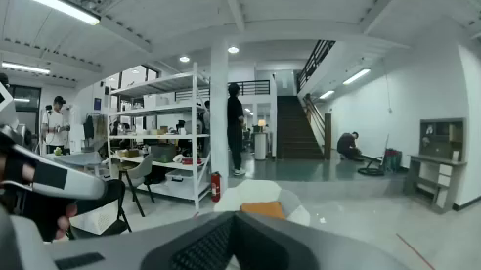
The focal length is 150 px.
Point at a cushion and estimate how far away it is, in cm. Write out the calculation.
Pixel: (263, 208)
Opposite edges: (243, 203), (282, 210)
Size in the image = sqrt((282 - 243)^2 + (210 - 203)^2) = 40 px
True size ≈ 35.1 cm
Depth = focal length * true size / size in the image = 150 * 35.1 / 40 = 131.6 cm
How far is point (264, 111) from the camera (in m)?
7.59
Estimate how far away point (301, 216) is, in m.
1.14
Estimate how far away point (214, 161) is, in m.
2.26
